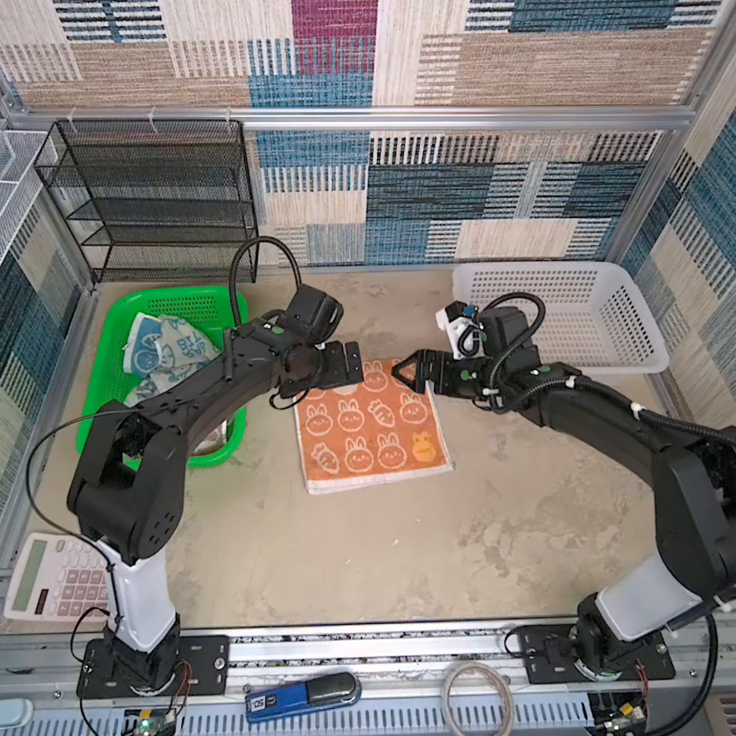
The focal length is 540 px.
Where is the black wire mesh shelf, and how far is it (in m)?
(138, 200), 1.114 m
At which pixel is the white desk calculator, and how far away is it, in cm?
(55, 577), 80.6 cm
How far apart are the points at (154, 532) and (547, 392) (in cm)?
45.6
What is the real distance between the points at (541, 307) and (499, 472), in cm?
33.1
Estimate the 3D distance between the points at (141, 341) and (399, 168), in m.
0.606
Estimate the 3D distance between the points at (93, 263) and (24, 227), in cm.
40.7
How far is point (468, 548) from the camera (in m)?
0.851
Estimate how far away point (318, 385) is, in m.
0.822
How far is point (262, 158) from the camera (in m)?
1.052
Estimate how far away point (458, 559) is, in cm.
83.9
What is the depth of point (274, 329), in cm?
67.6
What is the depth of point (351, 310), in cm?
116.3
